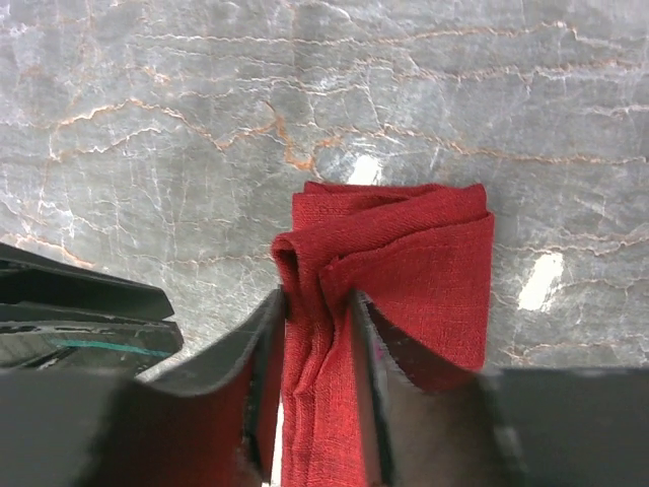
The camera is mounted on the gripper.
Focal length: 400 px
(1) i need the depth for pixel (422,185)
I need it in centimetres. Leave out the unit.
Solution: 17.0
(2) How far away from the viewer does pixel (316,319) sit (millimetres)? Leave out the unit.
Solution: 153
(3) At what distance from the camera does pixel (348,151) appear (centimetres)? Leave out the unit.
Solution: 18.3
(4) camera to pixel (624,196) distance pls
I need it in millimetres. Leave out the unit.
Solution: 145
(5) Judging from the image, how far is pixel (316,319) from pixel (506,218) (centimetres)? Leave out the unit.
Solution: 8.7
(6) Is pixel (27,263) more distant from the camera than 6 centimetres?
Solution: Yes
